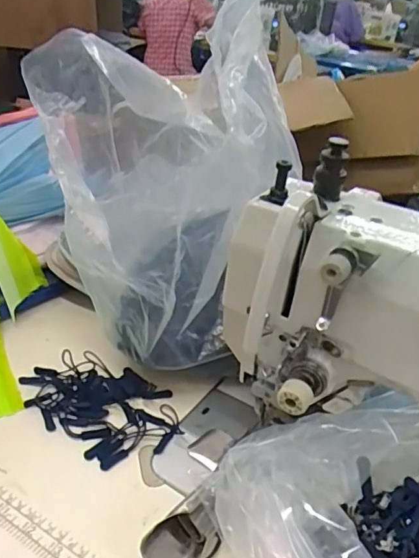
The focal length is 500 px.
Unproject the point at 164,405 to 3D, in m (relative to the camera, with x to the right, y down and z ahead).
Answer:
(-0.041, 0.117, 0.452)

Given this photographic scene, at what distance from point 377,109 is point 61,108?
1130 mm

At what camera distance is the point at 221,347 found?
44.3 centimetres

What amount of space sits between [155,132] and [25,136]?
9.03 inches

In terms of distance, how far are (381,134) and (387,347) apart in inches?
43.48

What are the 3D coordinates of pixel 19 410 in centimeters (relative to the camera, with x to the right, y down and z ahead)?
(-16.7, 11.6, 42.7)

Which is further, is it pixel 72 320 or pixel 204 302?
pixel 72 320

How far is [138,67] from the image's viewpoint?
1.233 feet

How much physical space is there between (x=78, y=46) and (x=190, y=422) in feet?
1.024

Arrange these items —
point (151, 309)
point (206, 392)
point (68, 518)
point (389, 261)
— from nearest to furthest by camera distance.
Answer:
point (389, 261)
point (68, 518)
point (151, 309)
point (206, 392)

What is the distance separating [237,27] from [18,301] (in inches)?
13.20

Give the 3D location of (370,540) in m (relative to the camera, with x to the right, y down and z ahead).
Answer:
(0.105, 0.171, 0.318)

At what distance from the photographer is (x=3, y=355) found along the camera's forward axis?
0.480 metres

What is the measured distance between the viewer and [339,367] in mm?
326

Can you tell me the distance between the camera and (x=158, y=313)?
1.323 feet

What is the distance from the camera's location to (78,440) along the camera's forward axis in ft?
1.338

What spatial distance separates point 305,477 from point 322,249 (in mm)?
154

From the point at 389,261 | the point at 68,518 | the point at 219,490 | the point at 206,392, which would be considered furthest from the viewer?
the point at 206,392

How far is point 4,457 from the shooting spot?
38.5cm

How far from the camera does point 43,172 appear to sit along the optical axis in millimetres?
599

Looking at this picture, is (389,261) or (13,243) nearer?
(389,261)

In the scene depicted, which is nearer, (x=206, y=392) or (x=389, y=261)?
(x=389, y=261)

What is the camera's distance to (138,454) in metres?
0.404
